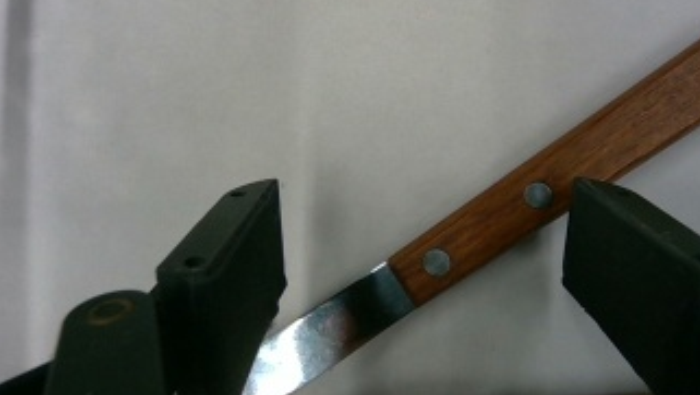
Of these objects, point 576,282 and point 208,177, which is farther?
point 208,177

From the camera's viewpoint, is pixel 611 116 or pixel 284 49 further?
pixel 284 49

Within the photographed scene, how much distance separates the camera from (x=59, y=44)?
13.5 cm

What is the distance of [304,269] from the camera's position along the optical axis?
12.3 centimetres

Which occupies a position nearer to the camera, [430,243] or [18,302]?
[430,243]

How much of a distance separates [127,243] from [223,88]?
0.159 feet

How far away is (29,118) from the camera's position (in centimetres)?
13.7

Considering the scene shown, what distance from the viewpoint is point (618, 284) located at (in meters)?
0.07

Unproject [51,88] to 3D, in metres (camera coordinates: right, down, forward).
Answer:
(-0.082, -0.030, 0.136)

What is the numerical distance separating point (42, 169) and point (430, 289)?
110 millimetres

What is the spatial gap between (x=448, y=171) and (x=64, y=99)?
10.6 centimetres

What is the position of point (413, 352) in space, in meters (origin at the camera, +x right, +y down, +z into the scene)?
(0.016, 0.038, 0.118)

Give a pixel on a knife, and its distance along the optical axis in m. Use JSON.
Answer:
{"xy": [581, 166], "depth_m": 0.102}

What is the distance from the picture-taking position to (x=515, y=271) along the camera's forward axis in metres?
0.11

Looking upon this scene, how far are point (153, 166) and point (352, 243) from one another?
5.7 centimetres

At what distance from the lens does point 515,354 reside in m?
0.11

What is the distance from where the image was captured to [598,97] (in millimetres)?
109

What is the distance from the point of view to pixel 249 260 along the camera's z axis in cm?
7.9
